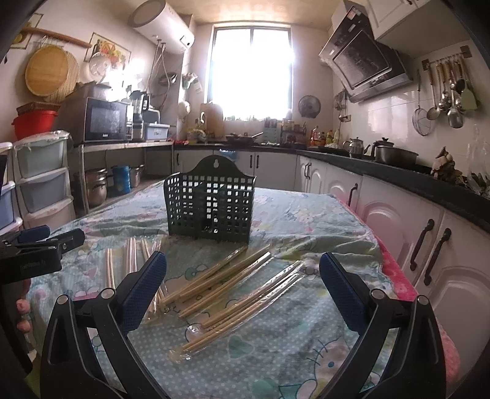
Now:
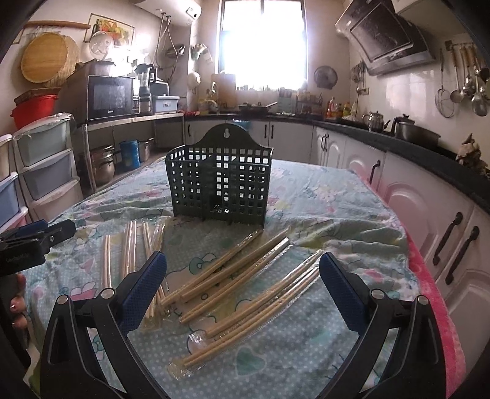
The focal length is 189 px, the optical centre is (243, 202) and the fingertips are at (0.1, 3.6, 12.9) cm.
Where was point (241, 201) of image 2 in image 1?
[228, 222]
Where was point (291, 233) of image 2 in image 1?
[272, 248]
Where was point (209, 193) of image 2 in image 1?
[200, 216]
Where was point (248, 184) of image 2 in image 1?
[234, 207]
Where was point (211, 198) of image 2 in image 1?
[202, 221]
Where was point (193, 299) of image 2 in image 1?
[189, 299]
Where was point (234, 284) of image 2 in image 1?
[224, 287]
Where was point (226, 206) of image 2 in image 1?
[216, 227]
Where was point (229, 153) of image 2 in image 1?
[218, 180]
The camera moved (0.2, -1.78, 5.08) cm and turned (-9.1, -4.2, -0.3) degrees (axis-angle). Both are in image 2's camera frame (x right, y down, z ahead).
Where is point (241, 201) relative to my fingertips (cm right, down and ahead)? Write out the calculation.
Same point in image 1: (228, 222)
Lens distortion: too large to triangulate
Estimated depth ≈ 31.1 cm
Right of the camera = (x - centre x) × depth / focal length = (241 - 243) × 31.1 / 189 = -0.3 cm
Down from the camera = (y - centre y) × depth / focal length = (201 - 202) × 31.1 / 189 = -0.2 cm
Offset = (right, down, depth) - fingertips = (-0.3, -0.2, 31.1) - (0.1, 3.6, 12.9) = (-0.4, -3.8, 18.2) cm
Is that point where the fingertips would close? no
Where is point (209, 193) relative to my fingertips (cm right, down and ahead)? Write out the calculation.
Same point in image 1: (200, 216)
Lens distortion: small
Corrected for the turn = (200, 216) rotated by (9.1, 4.2, 0.3) degrees = (214, 186)
Disparity in y = 186 - 193 = -7 px, too small to triangulate
Estimated depth ≈ 31.3 cm
Right of the camera = (x - centre x) × depth / focal length = (209 - 243) × 31.3 / 189 = -5.6 cm
Down from the camera = (y - centre y) × depth / focal length = (193 - 202) × 31.3 / 189 = -1.5 cm
Offset = (right, down, depth) - fingertips = (-5.6, -1.5, 31.3) - (0.1, 3.6, 12.9) = (-5.7, -5.1, 18.4) cm
Is that point where the fingertips would close? no
